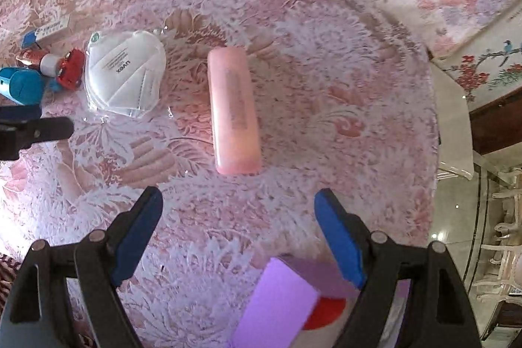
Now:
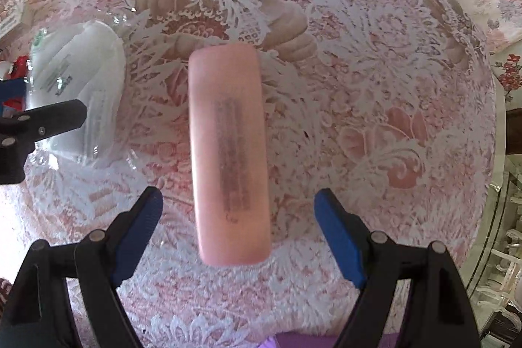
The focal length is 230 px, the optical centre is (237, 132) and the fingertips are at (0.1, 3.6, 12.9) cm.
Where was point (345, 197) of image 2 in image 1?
[307, 139]
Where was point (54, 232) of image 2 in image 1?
[91, 180]
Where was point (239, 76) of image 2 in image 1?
[238, 65]
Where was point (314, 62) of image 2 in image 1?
[278, 60]
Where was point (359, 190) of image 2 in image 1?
[315, 134]
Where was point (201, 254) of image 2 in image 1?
[218, 172]
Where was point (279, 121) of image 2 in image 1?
[259, 92]
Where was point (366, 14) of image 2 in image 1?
[312, 31]
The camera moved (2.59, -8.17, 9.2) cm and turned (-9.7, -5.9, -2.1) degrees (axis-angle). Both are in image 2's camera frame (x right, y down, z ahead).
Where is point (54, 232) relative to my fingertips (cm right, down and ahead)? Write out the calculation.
Same point in image 1: (91, 180)
Lens distortion: too large to triangulate
Estimated depth ≈ 14.4 cm
Right of the camera ≈ -16.7 cm
Down from the camera ≈ 9.2 cm
From the fingertips = (right, down, depth) − fingertips = (-16.7, 9.2, 14.4) − (0.1, 3.6, 12.9) = (-16.8, 5.6, 1.5) cm
Is that point where the fingertips would close? no
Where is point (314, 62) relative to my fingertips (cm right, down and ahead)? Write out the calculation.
Same point in image 1: (278, 60)
Lens distortion: small
Without the rotation = (278, 60) rotated by (9.7, 5.9, 2.1) degrees = (311, 14)
Disparity in y = 14 − 62 = -48 px
Pixels from centre = 14 − 132 = -118 px
Depth = (focal length × move down − pixels from centre × move ahead) ÷ disparity = (230 × (-8.17) − (-118) × 9.2) ÷ (-48) = (-1879.1 − (-1085.6)) ÷ (-48) = -793.5 ÷ (-48) = 16.5 cm
Right of the camera ≈ 5.9 cm
Down from the camera ≈ -5.4 cm
From the fingertips = (right, down, depth) − fingertips = (5.9, -5.4, 16.5) − (0.1, 3.6, 12.9) = (5.8, -9.0, 3.6) cm
Is that point where the fingertips would close? no
